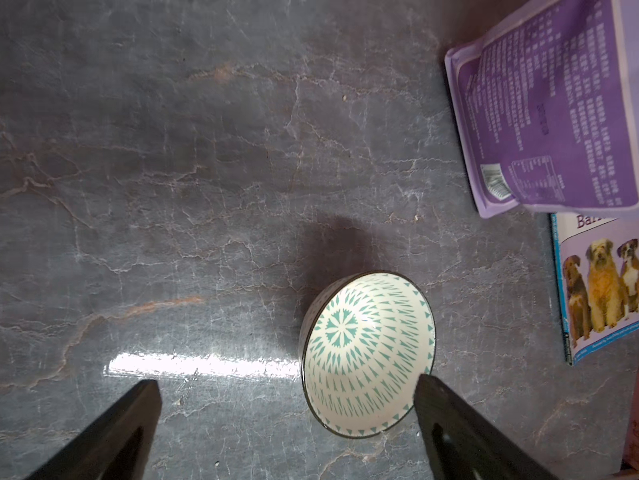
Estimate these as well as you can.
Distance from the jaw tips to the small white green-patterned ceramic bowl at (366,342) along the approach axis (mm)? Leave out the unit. 119
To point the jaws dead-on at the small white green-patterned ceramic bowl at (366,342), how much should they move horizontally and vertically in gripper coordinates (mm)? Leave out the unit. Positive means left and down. -73, 104
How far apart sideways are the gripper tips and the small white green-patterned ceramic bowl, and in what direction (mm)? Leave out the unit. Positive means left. -73
